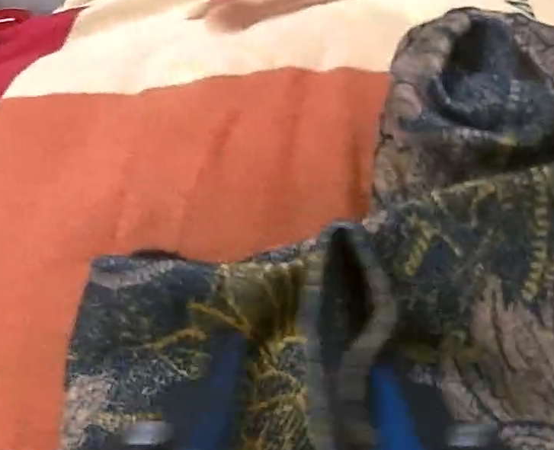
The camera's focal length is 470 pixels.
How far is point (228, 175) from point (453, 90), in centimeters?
8
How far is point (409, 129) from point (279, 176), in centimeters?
5
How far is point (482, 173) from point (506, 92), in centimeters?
3
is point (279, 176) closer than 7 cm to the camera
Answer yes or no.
no
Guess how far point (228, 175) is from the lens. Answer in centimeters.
17
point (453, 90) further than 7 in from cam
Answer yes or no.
no
